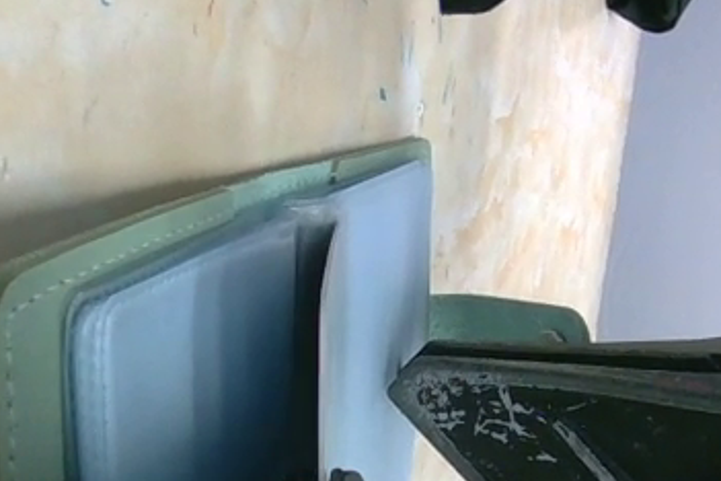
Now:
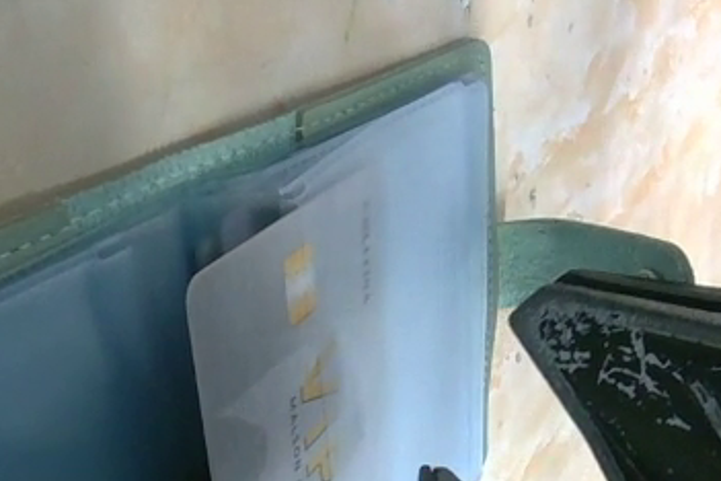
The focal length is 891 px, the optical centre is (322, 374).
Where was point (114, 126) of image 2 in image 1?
[244, 175]
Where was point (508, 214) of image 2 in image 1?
[433, 287]
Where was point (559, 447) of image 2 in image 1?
out of view
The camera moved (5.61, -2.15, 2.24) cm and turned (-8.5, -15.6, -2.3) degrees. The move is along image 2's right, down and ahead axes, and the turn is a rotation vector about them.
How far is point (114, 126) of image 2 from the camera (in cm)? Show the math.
Same point in image 1: (244, 175)
Lens distortion: small
Without the rotation = (244, 175) rotated by (8.5, 15.6, 2.3) degrees = (503, 27)
Disparity in x = 503 - 114 = 389 px
Pixels from centre = 503 - 322 = 181 px
Depth = (focal length · move right - pixels from centre · move ahead) / disparity = (891 · 5.61 - 181 · 2.24) / 389 = (4998.51 - 405.44) / 389 = 4593.07 / 389 = 11.8 cm
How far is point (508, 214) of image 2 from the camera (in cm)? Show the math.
Same point in image 1: (433, 287)
Lens distortion: small
Without the rotation = (433, 287) rotated by (8.5, 15.6, 2.3) degrees = (709, 148)
Disparity in x = 709 - 508 = 201 px
Pixels from centre = 709 - 322 = 387 px
Depth = (focal length · move right - pixels from centre · move ahead) / disparity = (891 · 5.61 - 387 · 2.24) / 201 = (4998.51 - 866.88) / 201 = 4131.63 / 201 = 20.6 cm
